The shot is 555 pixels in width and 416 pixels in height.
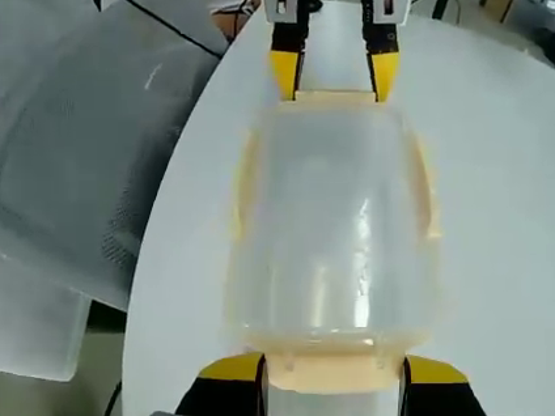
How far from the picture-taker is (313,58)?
366 mm

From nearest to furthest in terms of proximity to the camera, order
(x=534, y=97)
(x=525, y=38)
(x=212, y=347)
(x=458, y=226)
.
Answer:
(x=212, y=347), (x=458, y=226), (x=534, y=97), (x=525, y=38)

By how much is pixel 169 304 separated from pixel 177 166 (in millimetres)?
139

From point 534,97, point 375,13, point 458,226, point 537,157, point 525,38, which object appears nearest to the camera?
point 375,13

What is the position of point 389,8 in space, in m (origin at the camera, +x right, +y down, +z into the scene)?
(0.066, -0.136, 0.138)

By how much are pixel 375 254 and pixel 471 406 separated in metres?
0.135

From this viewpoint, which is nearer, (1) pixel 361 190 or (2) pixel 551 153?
(1) pixel 361 190

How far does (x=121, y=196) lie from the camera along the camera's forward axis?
24.6cm

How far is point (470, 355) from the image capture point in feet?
0.522

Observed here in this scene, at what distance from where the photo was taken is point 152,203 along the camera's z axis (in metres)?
0.281

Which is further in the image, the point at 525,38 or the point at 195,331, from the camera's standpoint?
the point at 525,38

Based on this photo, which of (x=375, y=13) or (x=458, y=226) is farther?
(x=458, y=226)

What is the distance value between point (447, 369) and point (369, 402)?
11.5 centimetres

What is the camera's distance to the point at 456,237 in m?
0.213

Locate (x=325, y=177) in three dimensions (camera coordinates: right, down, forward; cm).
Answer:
(3.7, -2.4, 21.4)

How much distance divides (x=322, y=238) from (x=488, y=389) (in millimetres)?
194

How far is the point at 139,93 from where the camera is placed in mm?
281

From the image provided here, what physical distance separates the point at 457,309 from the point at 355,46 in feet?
1.346

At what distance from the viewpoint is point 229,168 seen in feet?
0.879

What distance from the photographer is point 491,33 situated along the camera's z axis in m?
2.238

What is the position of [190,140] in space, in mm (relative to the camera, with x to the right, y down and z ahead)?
(-99, -75, 293)

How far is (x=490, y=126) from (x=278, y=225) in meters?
0.327

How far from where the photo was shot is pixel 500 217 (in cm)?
21.8
